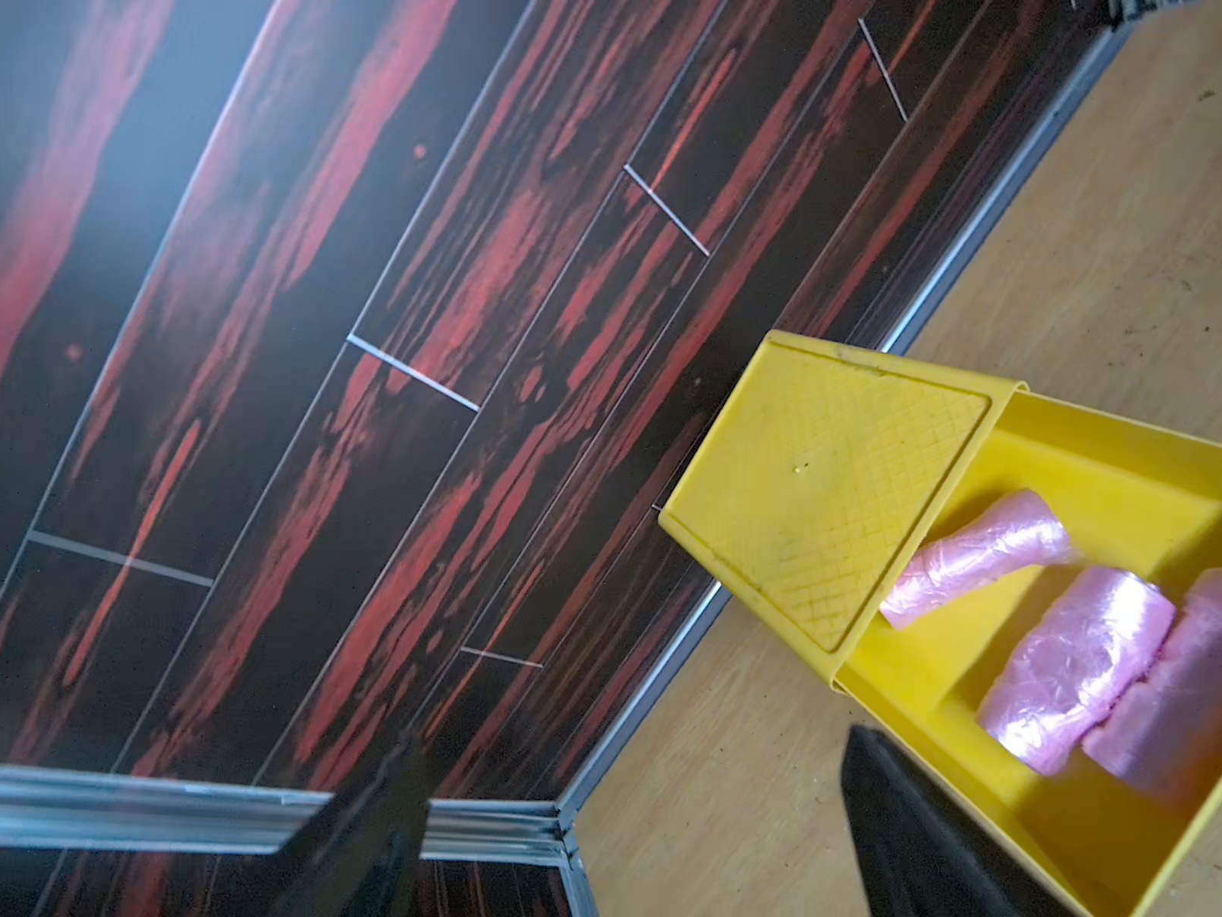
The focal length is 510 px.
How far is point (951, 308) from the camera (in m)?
0.56
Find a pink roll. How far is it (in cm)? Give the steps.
Location: (1090, 647)
Edges: (1005, 746), (1146, 582)
Size in the image = sqrt((1146 - 1005)^2 + (746 - 582)^2) = 216 px
True size: about 9.7 cm
Distance from the camera = focal length * true size / size in the image = 510 * 9.7 / 216 = 22.9 cm
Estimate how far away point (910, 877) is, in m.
0.07
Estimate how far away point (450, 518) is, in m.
0.46
